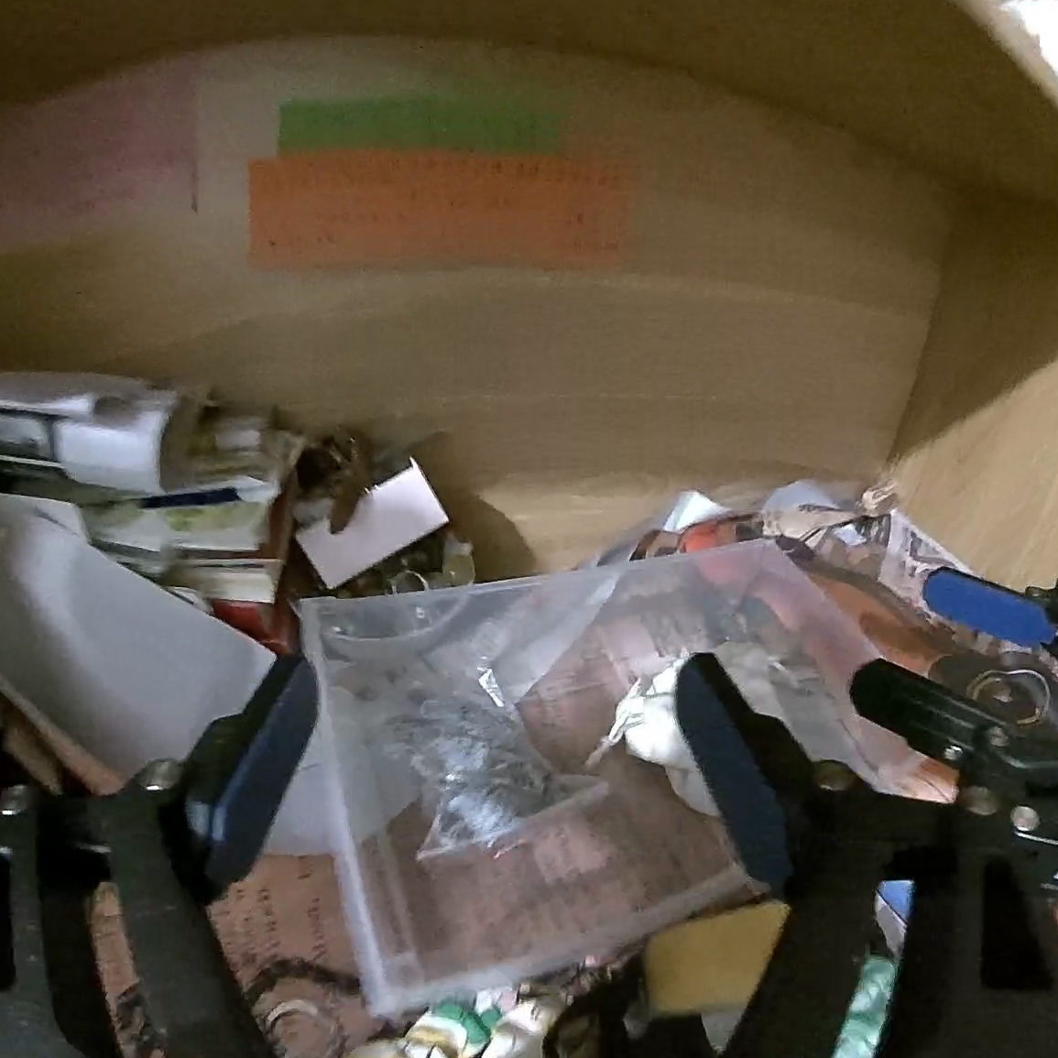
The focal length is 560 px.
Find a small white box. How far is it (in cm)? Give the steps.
Pixel: (371, 518)
Endpoints: (312, 565), (433, 491)
Apparent size = √((433 - 312)² + (565 - 491)²) = 142 px
Actual size ≈ 7.2 cm
Distance from the camera = focal length · actual size / apparent size = 560 · 7.2 / 142 = 28.4 cm
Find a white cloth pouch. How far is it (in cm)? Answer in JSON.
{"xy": [659, 733], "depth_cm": 23.5}
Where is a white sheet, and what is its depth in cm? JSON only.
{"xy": [87, 636], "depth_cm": 17.3}
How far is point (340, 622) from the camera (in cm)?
23.1
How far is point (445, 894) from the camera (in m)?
0.192
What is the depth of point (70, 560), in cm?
16.9
